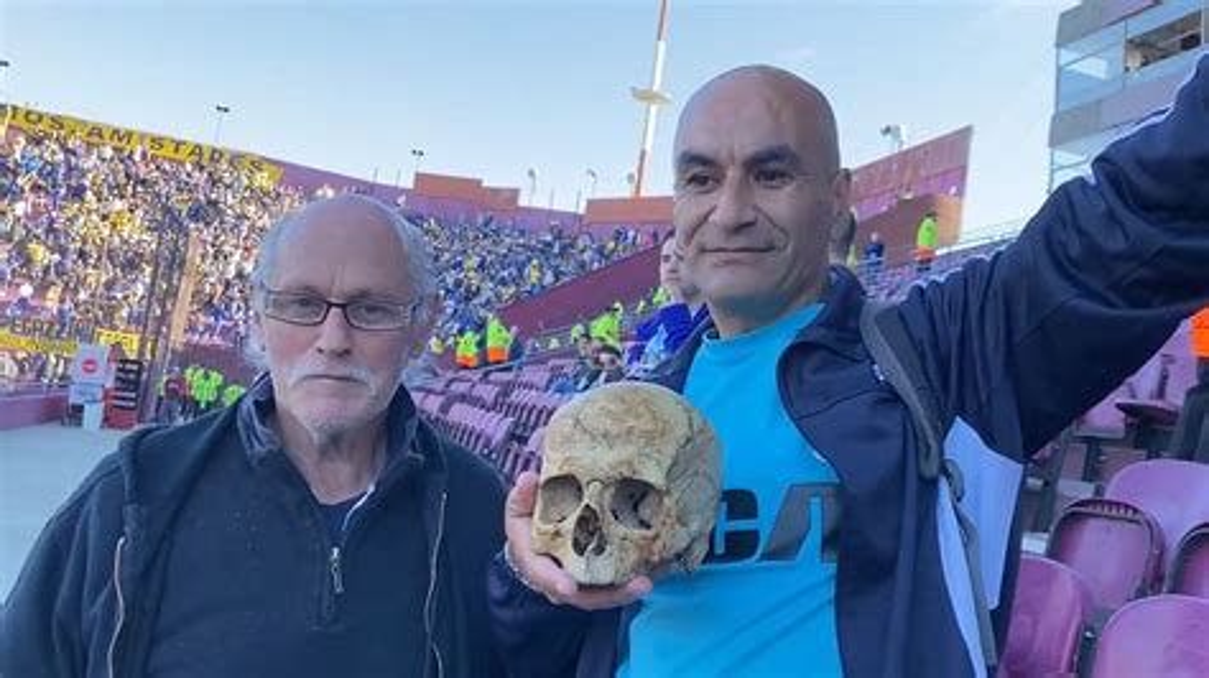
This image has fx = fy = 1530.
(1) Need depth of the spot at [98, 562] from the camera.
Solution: Approximately 1.3 metres
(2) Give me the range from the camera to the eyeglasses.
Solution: Approximately 1.4 metres
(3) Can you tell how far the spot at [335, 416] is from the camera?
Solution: Approximately 1.4 metres
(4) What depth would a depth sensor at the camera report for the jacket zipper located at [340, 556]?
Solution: Approximately 1.3 metres
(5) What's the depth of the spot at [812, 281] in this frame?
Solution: Approximately 1.2 metres
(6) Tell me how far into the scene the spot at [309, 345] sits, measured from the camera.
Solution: Approximately 1.4 metres
